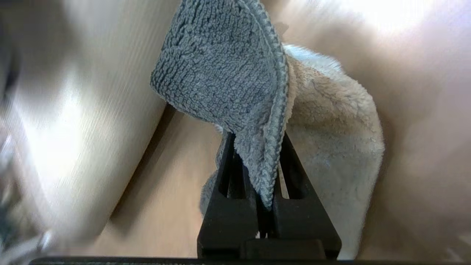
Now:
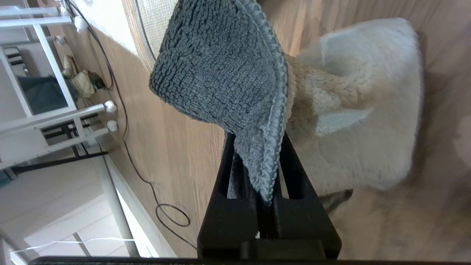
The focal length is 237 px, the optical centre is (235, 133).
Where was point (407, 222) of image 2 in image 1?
out of view
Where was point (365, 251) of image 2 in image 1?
out of view
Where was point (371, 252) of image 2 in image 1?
out of view
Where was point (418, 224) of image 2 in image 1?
out of view
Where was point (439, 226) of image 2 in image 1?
out of view
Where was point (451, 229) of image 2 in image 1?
out of view
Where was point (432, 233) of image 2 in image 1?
out of view
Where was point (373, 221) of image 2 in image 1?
out of view
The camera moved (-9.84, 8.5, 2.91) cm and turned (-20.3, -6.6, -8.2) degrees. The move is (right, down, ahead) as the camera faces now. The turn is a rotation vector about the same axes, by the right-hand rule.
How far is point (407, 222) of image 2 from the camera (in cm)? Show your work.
In image 1: out of view, so can't triangulate
Depth ≈ 27.8 cm
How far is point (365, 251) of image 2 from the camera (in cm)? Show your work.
In image 1: out of view, so can't triangulate
Depth ≈ 33.9 cm
